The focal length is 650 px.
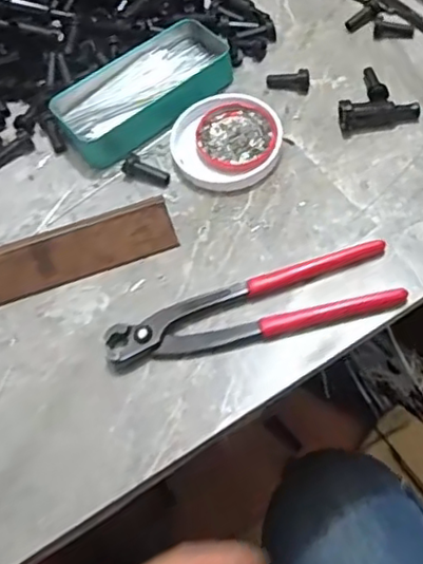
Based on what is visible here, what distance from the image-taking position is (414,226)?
0.472 m

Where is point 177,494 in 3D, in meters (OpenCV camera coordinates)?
(-0.048, 0.326, 1.152)

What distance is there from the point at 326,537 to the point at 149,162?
34.0 cm

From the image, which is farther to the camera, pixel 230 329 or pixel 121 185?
pixel 121 185

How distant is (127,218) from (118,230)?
0.035 feet

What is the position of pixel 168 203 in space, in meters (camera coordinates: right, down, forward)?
(-0.033, -0.063, 0.507)

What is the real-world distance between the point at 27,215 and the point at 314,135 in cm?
23.9

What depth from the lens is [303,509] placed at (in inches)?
24.46

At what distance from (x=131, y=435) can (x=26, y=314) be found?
0.394ft

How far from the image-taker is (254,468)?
3.922 feet

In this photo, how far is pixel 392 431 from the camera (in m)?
1.158

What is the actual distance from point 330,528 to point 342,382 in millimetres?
634

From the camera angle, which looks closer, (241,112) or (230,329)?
(230,329)

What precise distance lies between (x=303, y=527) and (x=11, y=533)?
0.274 metres

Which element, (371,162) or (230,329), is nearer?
(230,329)

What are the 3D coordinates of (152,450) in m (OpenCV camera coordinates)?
(-0.033, 0.095, 0.425)

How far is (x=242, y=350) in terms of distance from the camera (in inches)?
17.59

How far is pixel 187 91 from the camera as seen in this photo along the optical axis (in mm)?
545

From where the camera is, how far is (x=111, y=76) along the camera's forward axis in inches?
21.82

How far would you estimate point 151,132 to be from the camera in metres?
0.540

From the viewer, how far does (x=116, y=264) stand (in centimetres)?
48.5
